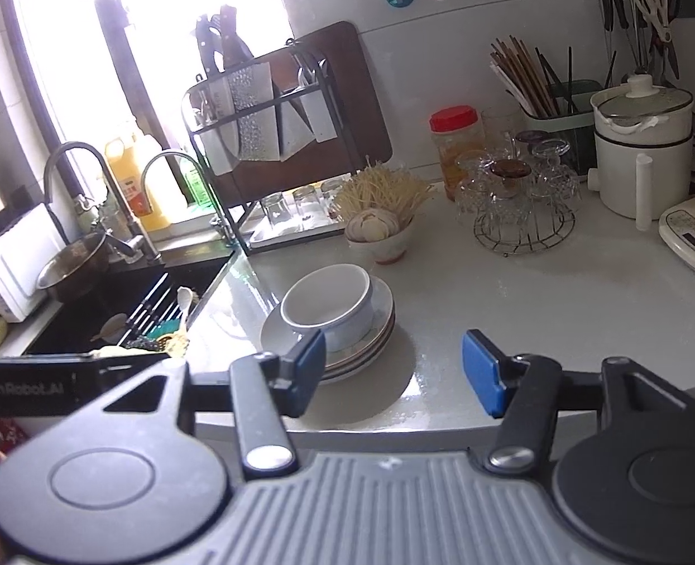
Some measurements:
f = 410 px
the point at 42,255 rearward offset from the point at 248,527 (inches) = 43.3
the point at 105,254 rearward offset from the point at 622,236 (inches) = 23.2
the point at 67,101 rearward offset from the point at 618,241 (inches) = 24.0
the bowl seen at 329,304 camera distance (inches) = 22.9
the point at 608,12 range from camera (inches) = 20.1
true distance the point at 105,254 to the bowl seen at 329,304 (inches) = 35.7
